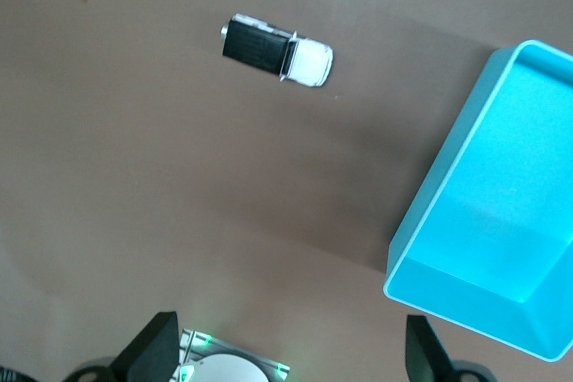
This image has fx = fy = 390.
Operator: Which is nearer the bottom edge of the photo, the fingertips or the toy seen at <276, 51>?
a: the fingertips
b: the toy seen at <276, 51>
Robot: a
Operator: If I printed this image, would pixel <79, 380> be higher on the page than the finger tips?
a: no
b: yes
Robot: a
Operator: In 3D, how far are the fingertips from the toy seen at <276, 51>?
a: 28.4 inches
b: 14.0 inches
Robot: b
